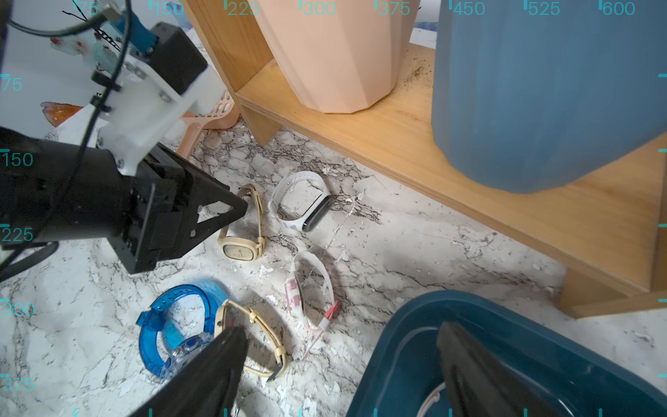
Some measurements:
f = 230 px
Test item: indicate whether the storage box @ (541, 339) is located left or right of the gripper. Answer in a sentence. That's right.
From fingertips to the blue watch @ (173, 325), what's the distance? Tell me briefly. Approximately 21.0 cm.
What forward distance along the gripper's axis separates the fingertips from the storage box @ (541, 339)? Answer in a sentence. It's 2.5 cm.
